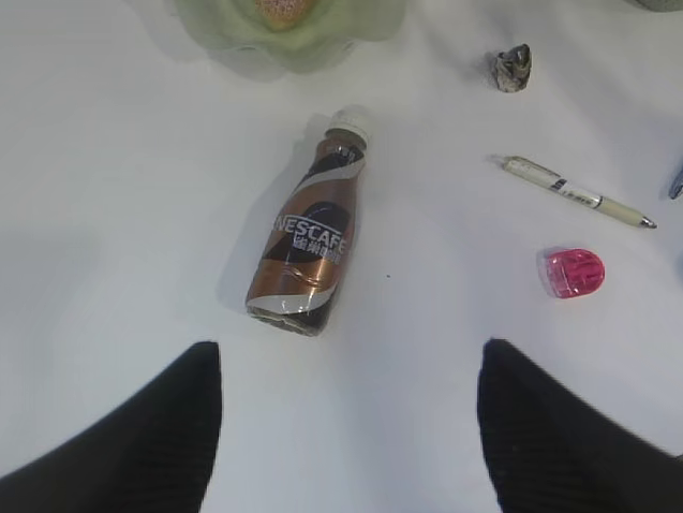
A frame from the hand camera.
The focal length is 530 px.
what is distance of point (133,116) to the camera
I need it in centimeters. Approximately 40.7 centimeters
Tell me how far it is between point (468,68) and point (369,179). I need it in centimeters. Approximately 13.6 centimeters
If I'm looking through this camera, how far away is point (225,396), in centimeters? Approximately 38.3 centimeters
